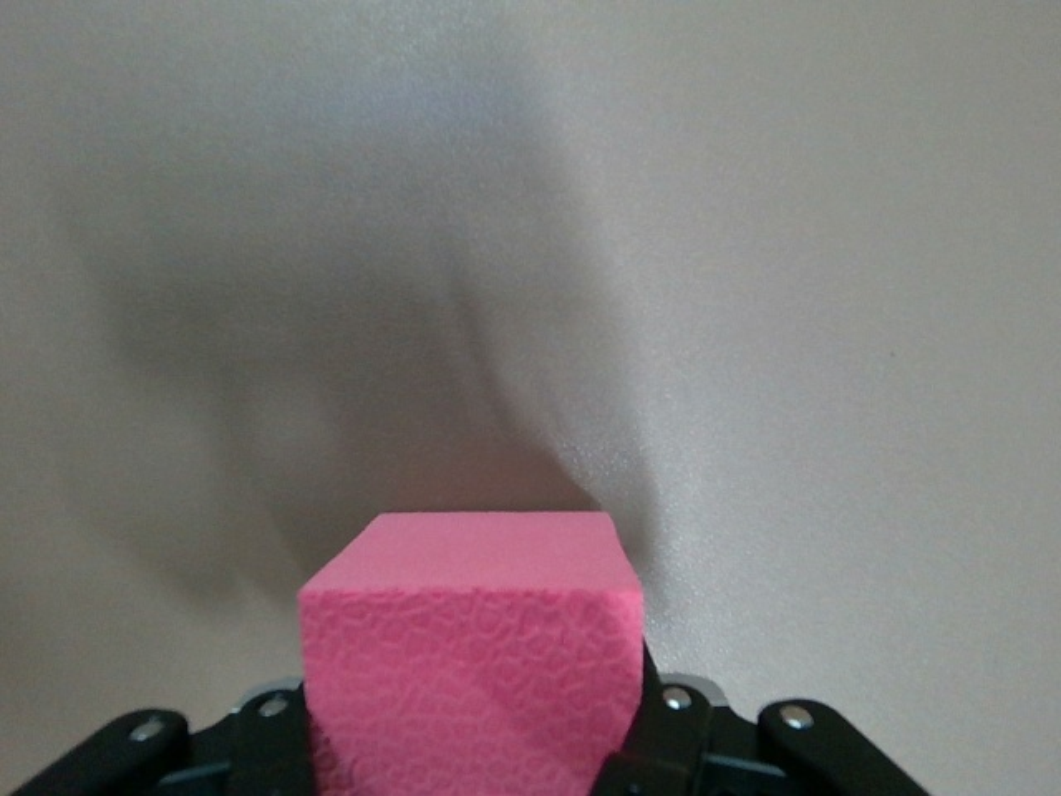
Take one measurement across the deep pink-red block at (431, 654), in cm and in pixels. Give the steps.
Actual span: about 5.7 cm
Edge pixels: (304, 654), (640, 654)
Span in pixels = 640 - 304 = 336 px
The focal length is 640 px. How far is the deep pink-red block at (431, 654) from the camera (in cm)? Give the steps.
Depth = focal length * actual span / span in pixels = 640 * 5.7 / 336 = 10.9 cm
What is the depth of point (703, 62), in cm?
16.3
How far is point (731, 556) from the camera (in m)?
0.170
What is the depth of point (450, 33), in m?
0.158
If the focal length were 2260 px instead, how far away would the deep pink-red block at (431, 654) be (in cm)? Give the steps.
Depth = focal length * actual span / span in pixels = 2260 * 5.7 / 336 = 38.3 cm
